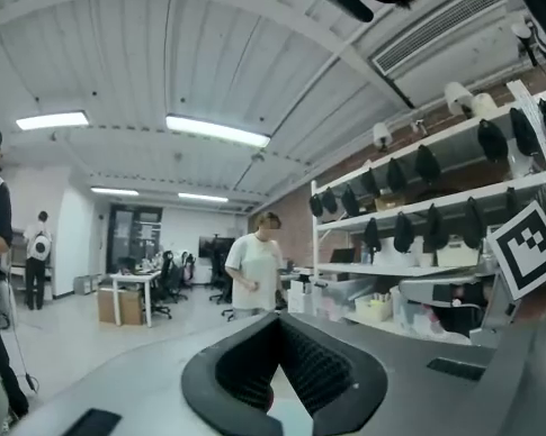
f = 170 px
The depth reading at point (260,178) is 3.87 m.
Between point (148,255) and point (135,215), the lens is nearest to point (148,255).
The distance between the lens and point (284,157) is 3.04 m.
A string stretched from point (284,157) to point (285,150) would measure 0.25 m.
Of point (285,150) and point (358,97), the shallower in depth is point (358,97).
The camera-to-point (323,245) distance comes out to 2.61 m.
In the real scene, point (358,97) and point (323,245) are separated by 2.09 m, point to point.
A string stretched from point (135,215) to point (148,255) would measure 1.78 m.
